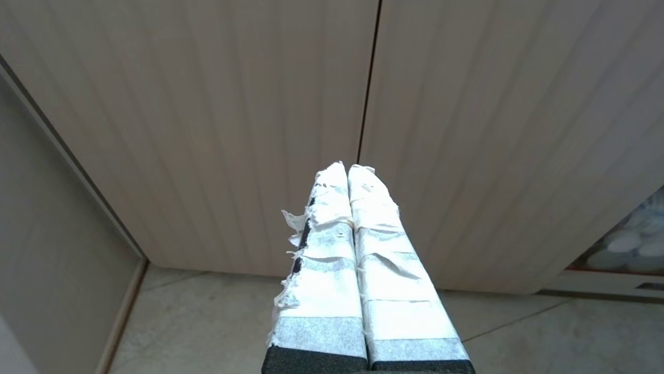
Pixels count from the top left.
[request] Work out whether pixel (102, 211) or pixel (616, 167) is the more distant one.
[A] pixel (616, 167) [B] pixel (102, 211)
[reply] [B] pixel (102, 211)
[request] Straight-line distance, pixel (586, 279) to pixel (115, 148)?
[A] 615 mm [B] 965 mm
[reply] [B] 965 mm
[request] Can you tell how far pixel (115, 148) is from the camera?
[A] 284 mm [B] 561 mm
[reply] [B] 561 mm
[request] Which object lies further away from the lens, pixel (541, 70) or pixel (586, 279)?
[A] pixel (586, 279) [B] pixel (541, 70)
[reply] [A] pixel (586, 279)
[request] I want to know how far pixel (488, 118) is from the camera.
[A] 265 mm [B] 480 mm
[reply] [B] 480 mm
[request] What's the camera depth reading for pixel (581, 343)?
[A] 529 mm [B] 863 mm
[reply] [B] 863 mm
